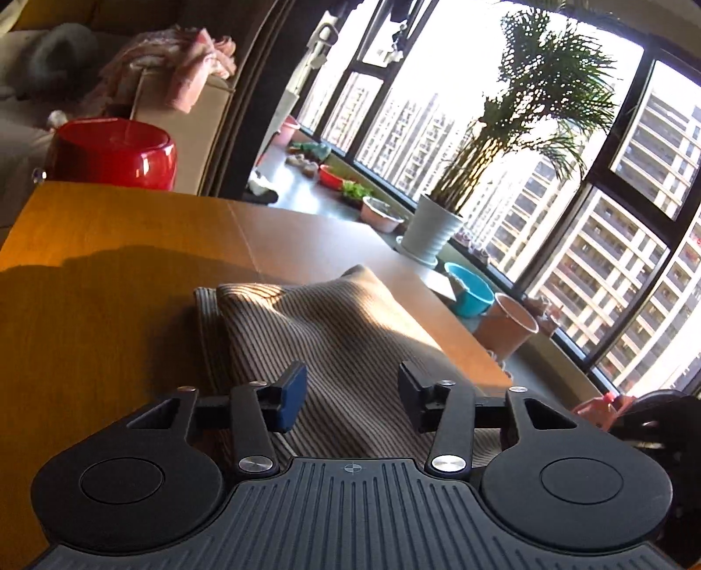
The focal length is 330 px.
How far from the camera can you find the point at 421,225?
1.97m

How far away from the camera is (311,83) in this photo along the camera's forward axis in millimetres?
3443

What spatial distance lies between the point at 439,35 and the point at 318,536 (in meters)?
3.18

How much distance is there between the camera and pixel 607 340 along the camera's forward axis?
1.52 m

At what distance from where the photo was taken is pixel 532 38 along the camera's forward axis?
1387mm

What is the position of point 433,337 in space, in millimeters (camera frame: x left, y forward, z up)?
(-96, 379, -56)

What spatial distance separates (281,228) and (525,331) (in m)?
1.44

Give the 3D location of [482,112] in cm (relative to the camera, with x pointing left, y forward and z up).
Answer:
(-86.3, 183.1, 118.1)

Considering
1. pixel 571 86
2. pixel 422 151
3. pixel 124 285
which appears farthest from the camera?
pixel 422 151

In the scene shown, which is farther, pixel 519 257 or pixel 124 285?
pixel 519 257

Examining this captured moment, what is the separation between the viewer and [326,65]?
3.25m

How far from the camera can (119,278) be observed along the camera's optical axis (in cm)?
22.1

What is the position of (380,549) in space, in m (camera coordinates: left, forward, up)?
(-0.004, 0.038, -0.039)

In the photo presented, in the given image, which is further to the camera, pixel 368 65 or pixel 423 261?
pixel 368 65

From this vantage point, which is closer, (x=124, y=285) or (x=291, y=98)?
(x=124, y=285)

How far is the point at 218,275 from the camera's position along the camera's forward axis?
289 millimetres

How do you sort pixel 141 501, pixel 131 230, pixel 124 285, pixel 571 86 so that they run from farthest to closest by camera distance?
pixel 571 86 → pixel 131 230 → pixel 124 285 → pixel 141 501

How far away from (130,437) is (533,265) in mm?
2158

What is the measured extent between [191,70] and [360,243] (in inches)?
21.14

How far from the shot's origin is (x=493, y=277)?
200.3cm

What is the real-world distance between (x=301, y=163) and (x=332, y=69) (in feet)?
4.85

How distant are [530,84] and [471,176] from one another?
0.74m

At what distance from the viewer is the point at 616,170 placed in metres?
1.38
